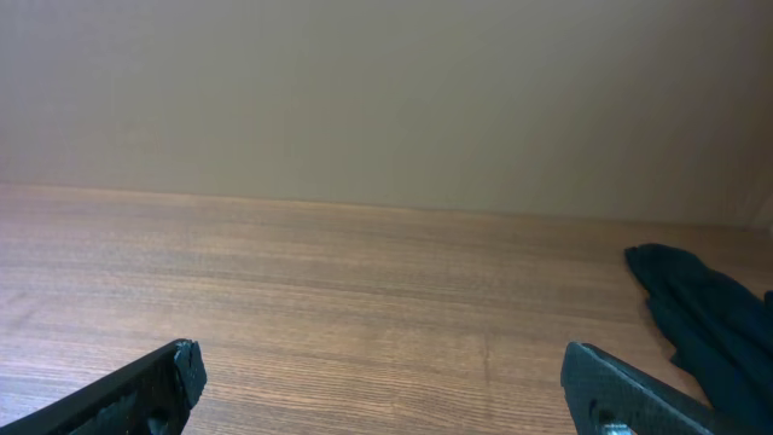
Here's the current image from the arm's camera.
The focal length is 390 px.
Query: Exercise: find the lateral displacement from the fingertips to the black garment near (713, 318). I need it in centimeters. Round it.
Result: Should be 32 cm to the right.
Query: Tell me the along-axis distance from the gripper's tips to the black garment near (713, 318). I need it in centimeters. Round it.
Result: 23 cm or so.
